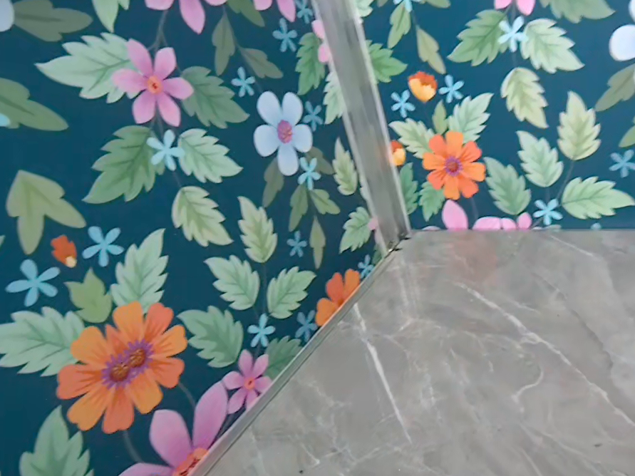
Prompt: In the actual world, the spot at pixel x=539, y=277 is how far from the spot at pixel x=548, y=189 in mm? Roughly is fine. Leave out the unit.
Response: 140

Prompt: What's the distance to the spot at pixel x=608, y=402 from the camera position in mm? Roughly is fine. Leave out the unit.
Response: 299

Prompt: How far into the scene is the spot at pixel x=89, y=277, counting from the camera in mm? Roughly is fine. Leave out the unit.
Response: 416

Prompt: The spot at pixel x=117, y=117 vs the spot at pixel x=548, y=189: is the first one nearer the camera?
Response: yes

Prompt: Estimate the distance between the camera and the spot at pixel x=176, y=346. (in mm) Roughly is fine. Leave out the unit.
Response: 471

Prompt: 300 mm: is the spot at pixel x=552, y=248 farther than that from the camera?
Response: yes

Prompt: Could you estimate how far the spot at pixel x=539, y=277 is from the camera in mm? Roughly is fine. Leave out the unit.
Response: 451

